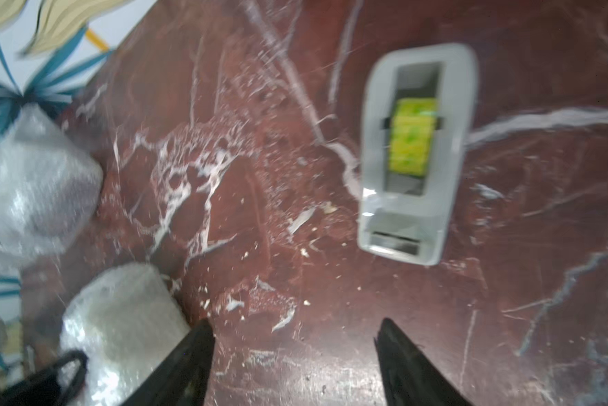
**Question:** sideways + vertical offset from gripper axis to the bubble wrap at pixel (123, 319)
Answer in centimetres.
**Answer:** 16.3 centimeters left; 10.7 centimeters down

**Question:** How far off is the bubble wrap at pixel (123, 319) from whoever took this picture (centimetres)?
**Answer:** 22.0 centimeters

